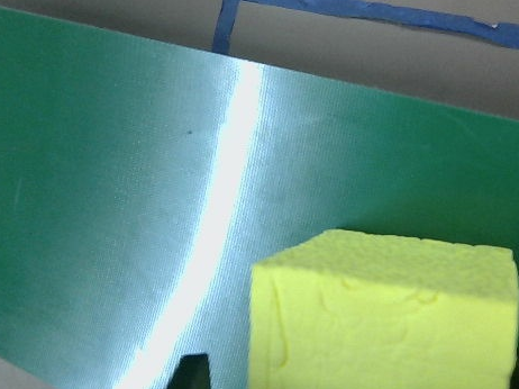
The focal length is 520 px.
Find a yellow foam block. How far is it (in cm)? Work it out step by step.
Pixel: (380, 349)
Opposite edges: (249, 337), (516, 346)
Apparent size = √((516 - 249)² + (346 - 337)²) = 267 px
True size ≈ 6.4 cm
Depth = focal length · true size / apparent size = 520 · 6.4 / 267 = 12.5 cm
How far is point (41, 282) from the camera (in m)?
0.219
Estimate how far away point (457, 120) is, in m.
0.159
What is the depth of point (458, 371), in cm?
12.0
